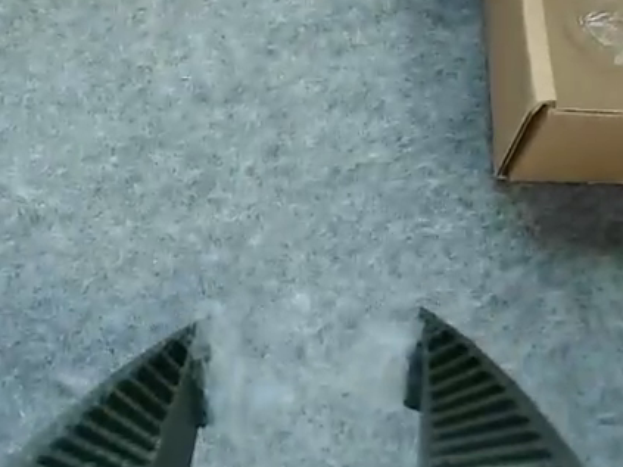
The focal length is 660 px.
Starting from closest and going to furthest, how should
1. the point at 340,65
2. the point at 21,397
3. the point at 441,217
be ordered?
the point at 21,397, the point at 441,217, the point at 340,65

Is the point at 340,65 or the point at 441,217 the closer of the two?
the point at 441,217

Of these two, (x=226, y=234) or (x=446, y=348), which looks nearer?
(x=446, y=348)

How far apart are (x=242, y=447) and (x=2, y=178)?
0.12 m

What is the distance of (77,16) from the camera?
238 millimetres

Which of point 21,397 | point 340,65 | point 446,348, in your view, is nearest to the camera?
point 446,348

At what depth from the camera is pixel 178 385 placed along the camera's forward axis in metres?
0.11

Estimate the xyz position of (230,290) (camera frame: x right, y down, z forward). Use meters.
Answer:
(-0.024, 0.017, 0.198)

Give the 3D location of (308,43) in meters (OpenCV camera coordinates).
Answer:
(-0.001, -0.065, 0.231)

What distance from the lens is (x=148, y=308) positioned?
0.642 feet

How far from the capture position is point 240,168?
0.21 m

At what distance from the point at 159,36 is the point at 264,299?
0.344 feet

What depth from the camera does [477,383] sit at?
0.361 ft

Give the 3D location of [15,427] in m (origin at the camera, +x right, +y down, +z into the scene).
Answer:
(-0.084, 0.055, 0.183)

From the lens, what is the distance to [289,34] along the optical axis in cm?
23.2

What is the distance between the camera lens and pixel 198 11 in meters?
0.24

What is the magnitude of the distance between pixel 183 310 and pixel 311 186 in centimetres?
5.6

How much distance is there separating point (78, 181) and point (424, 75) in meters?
0.12

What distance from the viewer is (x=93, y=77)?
0.746 ft

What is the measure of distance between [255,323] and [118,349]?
1.61 inches

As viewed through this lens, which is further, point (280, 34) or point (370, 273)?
point (280, 34)

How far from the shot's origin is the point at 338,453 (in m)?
0.18

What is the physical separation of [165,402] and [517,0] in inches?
5.78
